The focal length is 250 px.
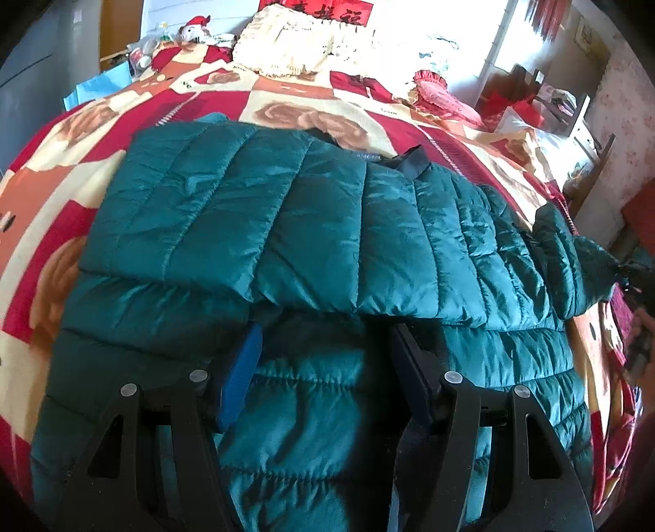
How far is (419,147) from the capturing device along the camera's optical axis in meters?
0.28

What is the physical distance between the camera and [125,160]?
0.479ft

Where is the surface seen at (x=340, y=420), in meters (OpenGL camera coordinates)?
(0.008, -0.069, -0.099)

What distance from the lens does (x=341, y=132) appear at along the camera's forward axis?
0.35 metres

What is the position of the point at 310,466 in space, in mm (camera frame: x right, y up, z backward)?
(-6, -86, -83)

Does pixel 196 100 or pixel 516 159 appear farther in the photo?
pixel 516 159

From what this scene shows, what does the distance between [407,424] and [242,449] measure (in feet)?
0.26

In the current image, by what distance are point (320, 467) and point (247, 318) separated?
0.08 meters

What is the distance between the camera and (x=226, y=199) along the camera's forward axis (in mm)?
142

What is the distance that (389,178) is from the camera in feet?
0.62

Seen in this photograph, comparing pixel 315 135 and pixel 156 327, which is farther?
pixel 315 135

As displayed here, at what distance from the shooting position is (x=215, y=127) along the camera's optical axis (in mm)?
183

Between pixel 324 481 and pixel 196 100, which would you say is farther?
pixel 196 100

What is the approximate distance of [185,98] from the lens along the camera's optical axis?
0.38 meters

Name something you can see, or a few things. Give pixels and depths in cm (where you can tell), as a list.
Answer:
- teal quilted puffer jacket (287, 229): 13.5 cm
- pink cushion (441, 94): 74.5 cm
- cream pillow (294, 45)

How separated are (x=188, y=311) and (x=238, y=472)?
0.270ft

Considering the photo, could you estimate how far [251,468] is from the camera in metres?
0.08

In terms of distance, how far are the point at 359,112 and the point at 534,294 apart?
44.5cm
